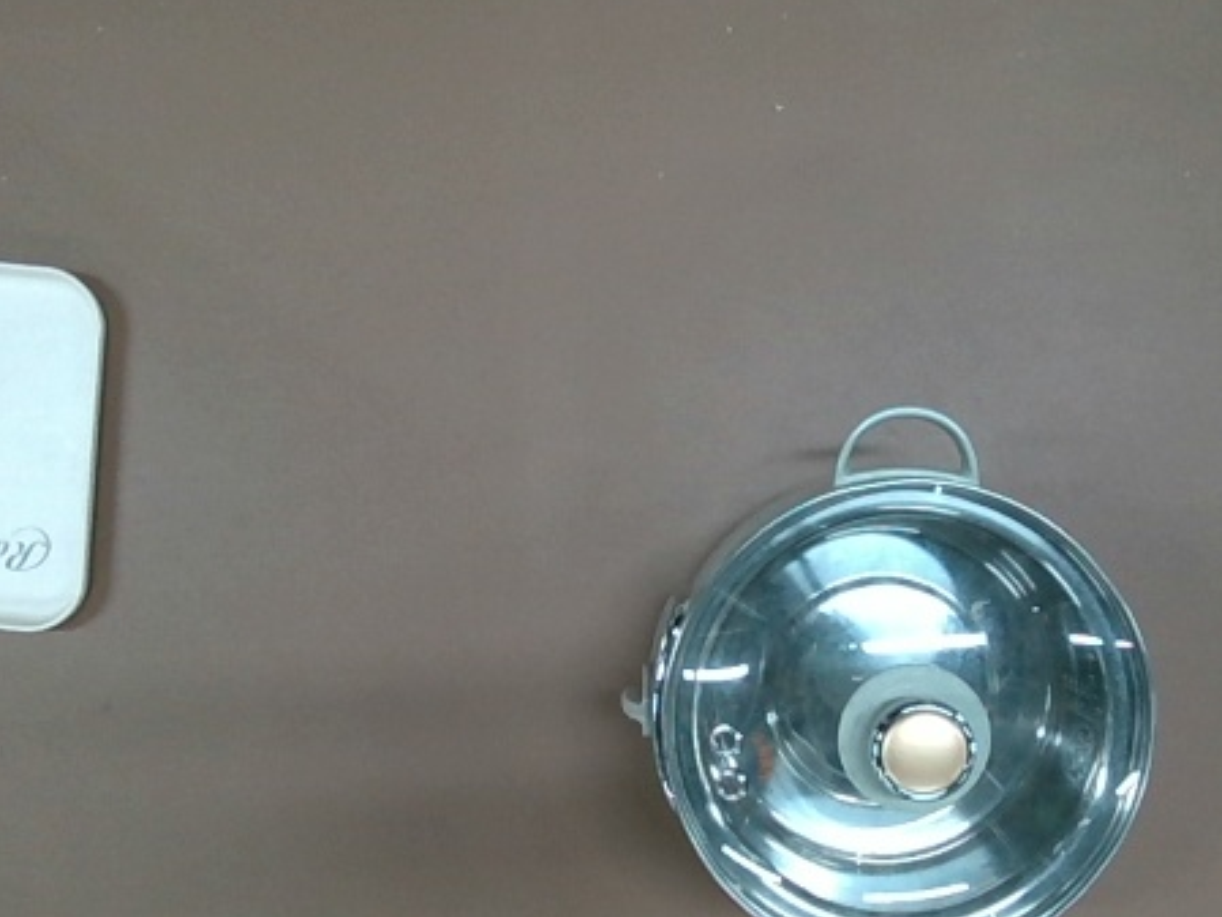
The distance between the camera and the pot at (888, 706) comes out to 0.471 m.
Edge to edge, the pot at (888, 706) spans 0.242 m.
